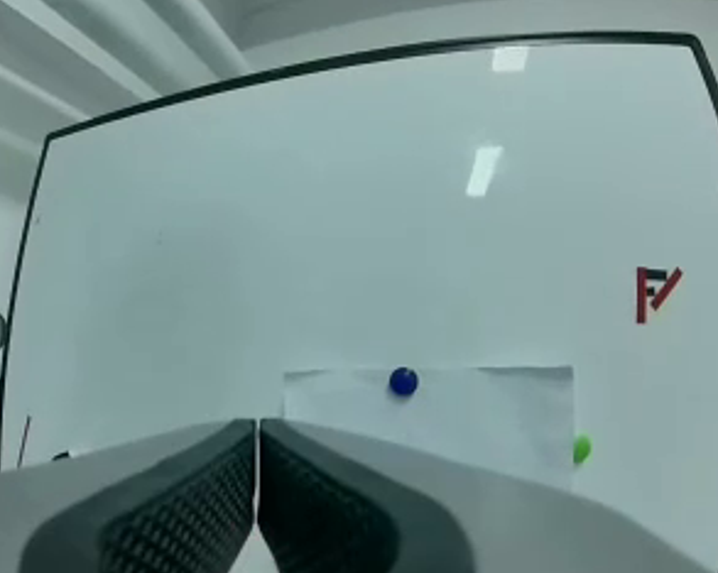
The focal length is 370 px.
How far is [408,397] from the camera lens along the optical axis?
1.320 feet

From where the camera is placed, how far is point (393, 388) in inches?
15.87

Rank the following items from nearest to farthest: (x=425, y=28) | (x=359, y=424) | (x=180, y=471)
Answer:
(x=180, y=471), (x=359, y=424), (x=425, y=28)

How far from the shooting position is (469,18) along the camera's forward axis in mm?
1175

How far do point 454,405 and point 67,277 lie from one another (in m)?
0.630

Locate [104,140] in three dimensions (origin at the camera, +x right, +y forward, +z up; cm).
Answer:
(-46.6, 54.3, 26.9)

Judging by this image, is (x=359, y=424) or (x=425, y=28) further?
(x=425, y=28)

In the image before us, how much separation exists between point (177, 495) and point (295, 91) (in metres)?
0.520

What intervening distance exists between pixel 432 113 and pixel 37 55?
1025 millimetres

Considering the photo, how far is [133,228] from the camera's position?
19.71 inches

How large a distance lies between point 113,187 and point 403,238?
1.594 ft

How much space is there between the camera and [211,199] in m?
0.479

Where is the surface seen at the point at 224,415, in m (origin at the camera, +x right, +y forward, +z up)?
(-0.160, 0.436, -0.165)

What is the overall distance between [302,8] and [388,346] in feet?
5.602

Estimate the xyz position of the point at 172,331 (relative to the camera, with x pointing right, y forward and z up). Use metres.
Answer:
(-0.250, 0.465, -0.069)

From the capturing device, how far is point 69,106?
76.7cm

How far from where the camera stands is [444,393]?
396 millimetres

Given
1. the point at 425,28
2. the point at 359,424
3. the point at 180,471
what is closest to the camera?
the point at 180,471

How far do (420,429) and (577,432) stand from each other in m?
0.160

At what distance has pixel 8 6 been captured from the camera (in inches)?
17.78

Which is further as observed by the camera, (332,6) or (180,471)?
(332,6)

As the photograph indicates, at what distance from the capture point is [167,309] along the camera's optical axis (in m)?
0.472

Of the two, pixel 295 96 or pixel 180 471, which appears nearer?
pixel 180 471
